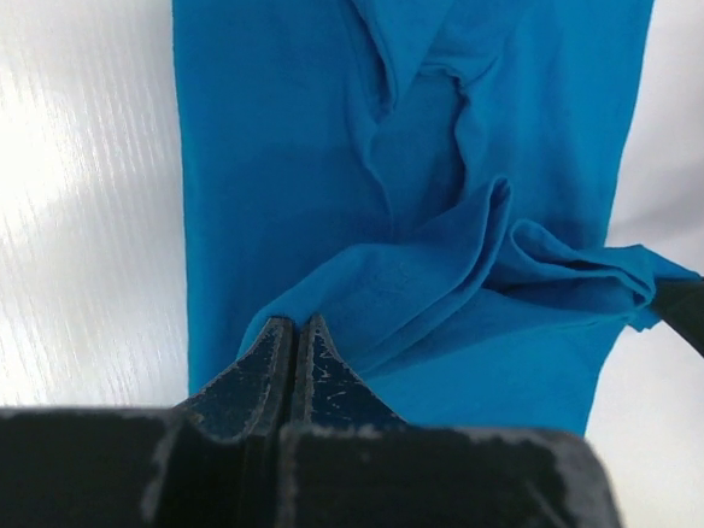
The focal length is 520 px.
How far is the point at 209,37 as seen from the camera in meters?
0.182

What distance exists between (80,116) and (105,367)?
0.096 metres

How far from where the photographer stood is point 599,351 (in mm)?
306

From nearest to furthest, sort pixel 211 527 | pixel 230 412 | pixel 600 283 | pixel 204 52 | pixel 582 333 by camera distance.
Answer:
1. pixel 211 527
2. pixel 230 412
3. pixel 204 52
4. pixel 600 283
5. pixel 582 333

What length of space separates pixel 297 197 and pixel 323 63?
0.053 metres

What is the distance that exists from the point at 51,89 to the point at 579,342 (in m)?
0.279

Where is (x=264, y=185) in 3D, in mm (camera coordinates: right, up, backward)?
(-35, 31, -204)

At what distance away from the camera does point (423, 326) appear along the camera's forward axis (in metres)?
0.202

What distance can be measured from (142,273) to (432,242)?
11.9cm

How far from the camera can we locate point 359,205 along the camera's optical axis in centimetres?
22.4

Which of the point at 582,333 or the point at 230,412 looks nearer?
the point at 230,412

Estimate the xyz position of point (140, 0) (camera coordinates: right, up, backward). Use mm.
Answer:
(-73, 91, -175)

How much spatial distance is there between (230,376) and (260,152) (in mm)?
124

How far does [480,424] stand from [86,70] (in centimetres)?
24.6

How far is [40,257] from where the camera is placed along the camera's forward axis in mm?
181

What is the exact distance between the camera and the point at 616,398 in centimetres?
34.8

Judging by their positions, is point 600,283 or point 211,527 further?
point 600,283

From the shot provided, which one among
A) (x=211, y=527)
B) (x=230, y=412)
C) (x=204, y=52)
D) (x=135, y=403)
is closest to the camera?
(x=211, y=527)

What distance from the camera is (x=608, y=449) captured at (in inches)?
14.14

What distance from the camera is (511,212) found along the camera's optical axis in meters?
0.258

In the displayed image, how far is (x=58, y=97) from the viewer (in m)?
0.171

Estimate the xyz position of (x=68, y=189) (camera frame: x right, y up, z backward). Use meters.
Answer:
(-0.102, 0.026, -0.179)

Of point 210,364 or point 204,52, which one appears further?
point 210,364
